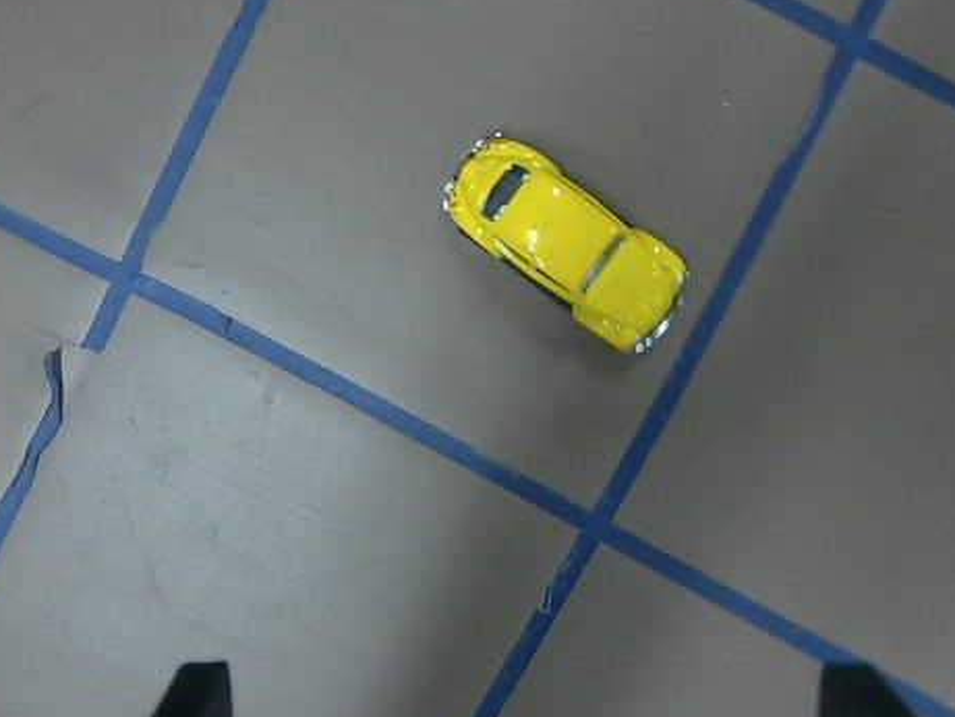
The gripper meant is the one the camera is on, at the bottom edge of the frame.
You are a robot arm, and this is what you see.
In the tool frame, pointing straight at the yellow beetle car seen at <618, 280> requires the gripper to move up.
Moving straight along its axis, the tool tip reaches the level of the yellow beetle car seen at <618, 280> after 24.8cm.
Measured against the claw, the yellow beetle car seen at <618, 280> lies right.
